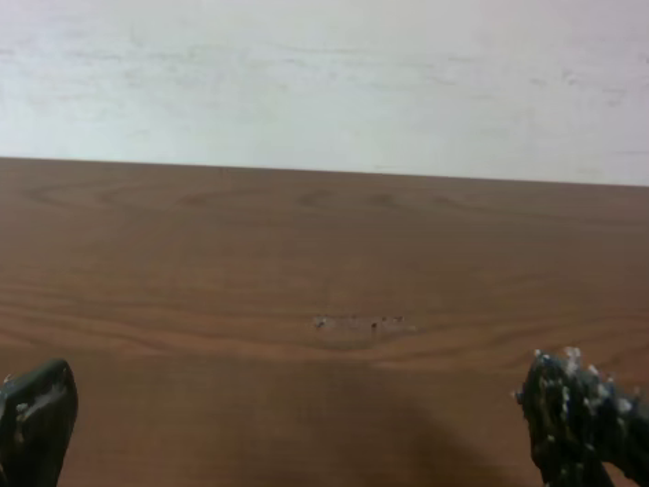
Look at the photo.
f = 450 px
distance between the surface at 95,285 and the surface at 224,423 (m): 0.187
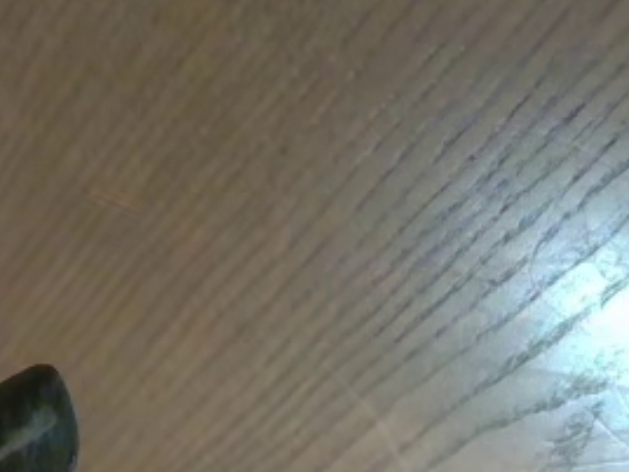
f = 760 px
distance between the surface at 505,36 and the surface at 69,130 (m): 0.110
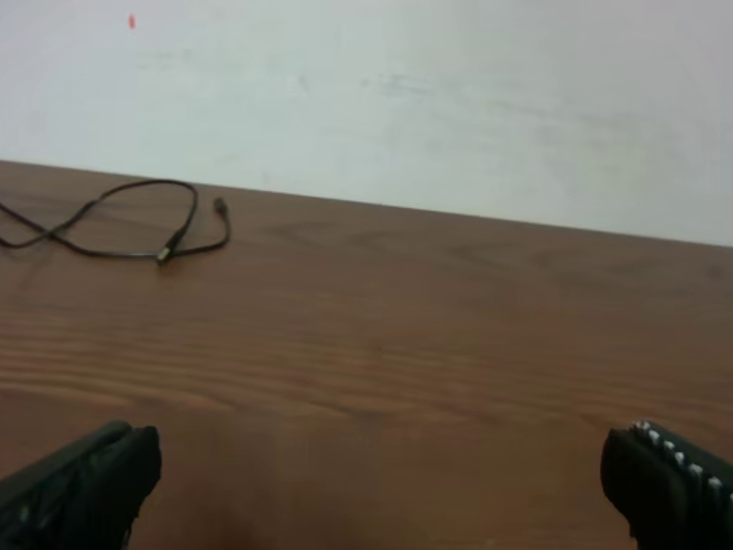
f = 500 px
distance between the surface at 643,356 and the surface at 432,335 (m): 0.191
